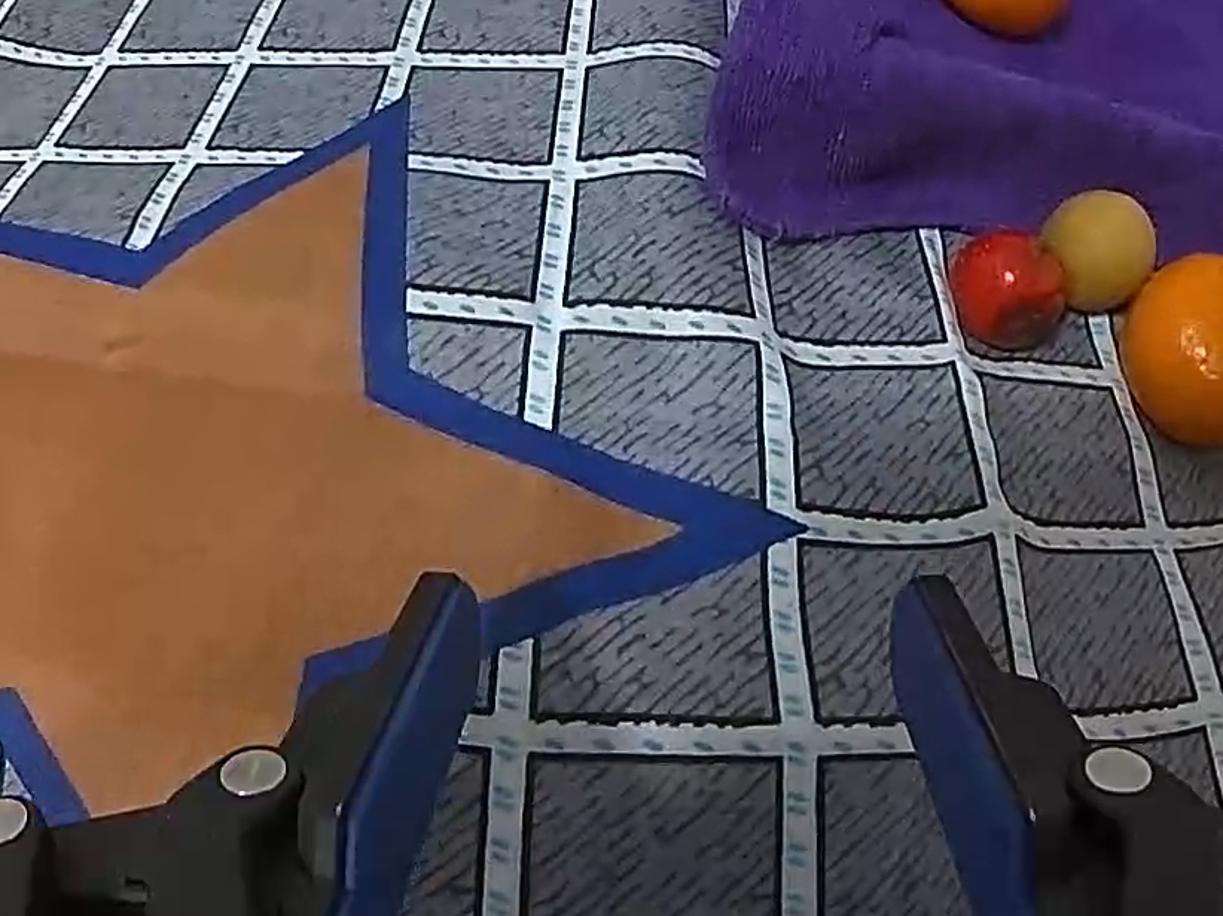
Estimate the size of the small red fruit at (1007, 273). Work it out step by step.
Actual span ≈ 2.4 cm
Edge pixels: (1007, 231), (1007, 348)
Span in pixels = 348 - 231 = 117 px
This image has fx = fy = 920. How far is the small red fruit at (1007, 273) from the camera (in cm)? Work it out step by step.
Depth = focal length × actual span / span in pixels = 920 × 2.4 / 117 = 18.9 cm
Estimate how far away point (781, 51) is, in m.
0.171
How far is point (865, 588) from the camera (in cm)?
14.6
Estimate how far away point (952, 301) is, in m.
0.187
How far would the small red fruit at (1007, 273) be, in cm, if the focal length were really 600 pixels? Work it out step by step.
Depth = focal length × actual span / span in pixels = 600 × 2.4 / 117 = 12.3 cm
